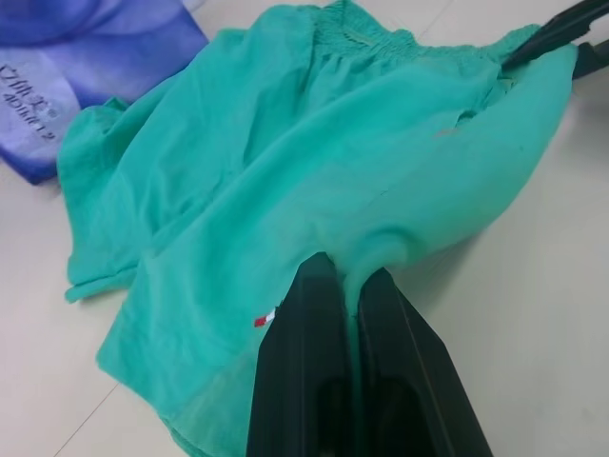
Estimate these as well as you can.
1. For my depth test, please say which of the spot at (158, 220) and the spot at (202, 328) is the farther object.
spot at (158, 220)
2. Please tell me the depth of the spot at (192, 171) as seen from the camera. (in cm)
29.5
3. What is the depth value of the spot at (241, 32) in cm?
36.0
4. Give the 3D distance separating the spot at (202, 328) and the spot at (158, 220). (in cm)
11.2
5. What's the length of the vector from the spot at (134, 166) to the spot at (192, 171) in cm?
5.7
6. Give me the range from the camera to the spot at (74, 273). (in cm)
28.1
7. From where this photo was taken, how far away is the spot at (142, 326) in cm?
22.1
